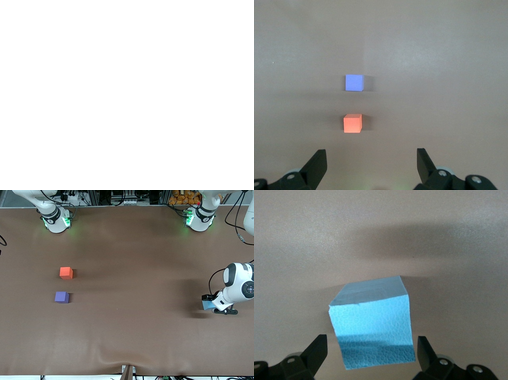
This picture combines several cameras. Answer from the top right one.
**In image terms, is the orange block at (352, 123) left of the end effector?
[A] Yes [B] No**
A

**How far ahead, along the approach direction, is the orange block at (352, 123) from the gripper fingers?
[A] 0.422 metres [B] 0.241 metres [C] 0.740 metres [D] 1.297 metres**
A

